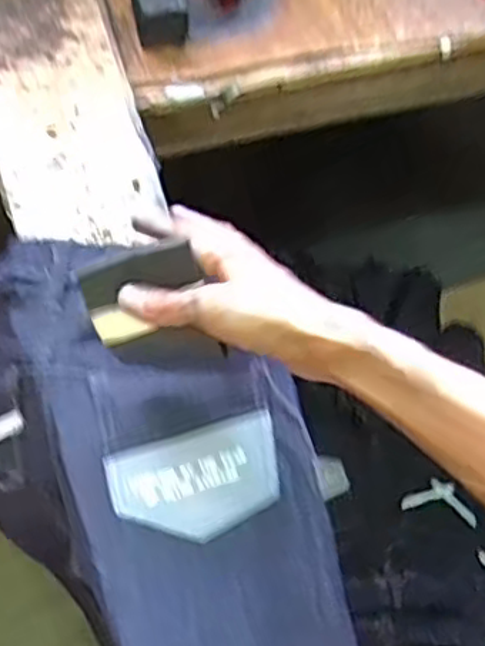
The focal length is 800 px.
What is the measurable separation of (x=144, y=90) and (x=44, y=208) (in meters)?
0.16

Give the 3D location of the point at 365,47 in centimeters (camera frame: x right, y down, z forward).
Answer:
(11.2, -25.6, 79.4)

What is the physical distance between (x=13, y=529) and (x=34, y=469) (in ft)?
0.33

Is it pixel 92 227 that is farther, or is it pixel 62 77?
pixel 62 77

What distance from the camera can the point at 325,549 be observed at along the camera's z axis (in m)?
0.53

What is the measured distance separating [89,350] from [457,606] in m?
0.77

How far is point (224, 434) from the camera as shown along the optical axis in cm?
56.0

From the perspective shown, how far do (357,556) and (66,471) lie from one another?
2.316 ft

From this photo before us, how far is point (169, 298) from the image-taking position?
1.574ft

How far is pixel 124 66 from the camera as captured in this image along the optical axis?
73.6cm

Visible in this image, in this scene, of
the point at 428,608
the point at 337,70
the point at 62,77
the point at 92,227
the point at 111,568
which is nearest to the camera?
the point at 111,568

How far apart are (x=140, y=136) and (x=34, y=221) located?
12.2cm

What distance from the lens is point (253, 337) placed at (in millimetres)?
463

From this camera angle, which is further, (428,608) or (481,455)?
(428,608)

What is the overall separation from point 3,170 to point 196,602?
1.249 ft

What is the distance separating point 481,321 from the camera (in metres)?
1.77

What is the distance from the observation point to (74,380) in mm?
563

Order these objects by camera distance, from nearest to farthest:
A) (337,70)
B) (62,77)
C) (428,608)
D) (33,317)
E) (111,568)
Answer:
(111,568) < (33,317) < (62,77) < (337,70) < (428,608)

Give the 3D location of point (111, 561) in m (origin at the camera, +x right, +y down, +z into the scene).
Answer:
(-0.087, 0.158, 0.515)

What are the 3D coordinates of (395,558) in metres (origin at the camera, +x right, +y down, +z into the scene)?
(0.211, 0.330, 1.130)

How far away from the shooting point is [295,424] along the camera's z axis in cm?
56.6

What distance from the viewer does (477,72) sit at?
0.87m
